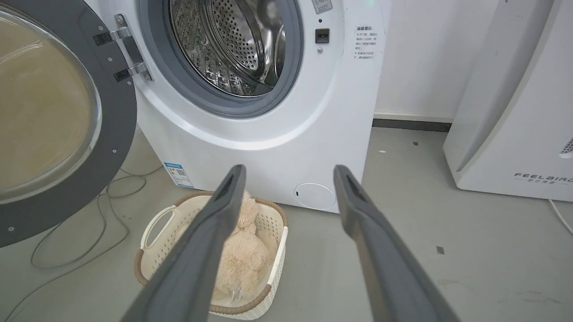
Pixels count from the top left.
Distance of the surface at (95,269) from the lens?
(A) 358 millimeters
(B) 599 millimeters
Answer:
(B)
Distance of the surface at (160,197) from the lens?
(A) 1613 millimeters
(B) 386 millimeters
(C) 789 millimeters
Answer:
(C)
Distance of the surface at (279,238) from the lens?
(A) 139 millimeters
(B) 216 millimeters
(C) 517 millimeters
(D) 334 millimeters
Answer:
(C)
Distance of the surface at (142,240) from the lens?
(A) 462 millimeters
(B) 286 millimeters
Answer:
(A)
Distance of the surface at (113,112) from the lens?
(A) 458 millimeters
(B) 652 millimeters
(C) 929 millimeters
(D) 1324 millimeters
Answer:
(A)
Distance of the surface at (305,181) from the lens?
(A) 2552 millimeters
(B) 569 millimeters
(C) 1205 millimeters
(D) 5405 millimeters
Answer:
(B)
